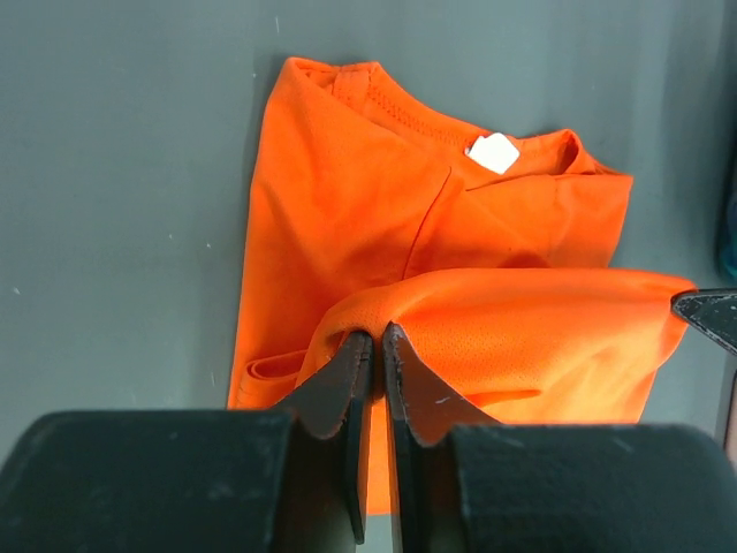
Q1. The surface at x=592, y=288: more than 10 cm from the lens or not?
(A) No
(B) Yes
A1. B

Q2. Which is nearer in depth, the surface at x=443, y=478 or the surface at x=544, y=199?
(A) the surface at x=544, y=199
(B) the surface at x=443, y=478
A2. B

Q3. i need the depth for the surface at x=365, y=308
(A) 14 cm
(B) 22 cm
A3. A

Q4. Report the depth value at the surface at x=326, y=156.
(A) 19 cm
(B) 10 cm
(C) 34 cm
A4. A

